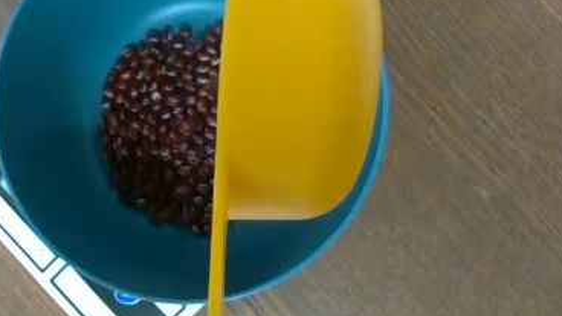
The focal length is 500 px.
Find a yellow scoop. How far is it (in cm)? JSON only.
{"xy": [301, 32], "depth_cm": 9.4}
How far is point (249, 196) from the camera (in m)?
0.098
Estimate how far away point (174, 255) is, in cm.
25.1
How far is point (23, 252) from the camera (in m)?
0.302
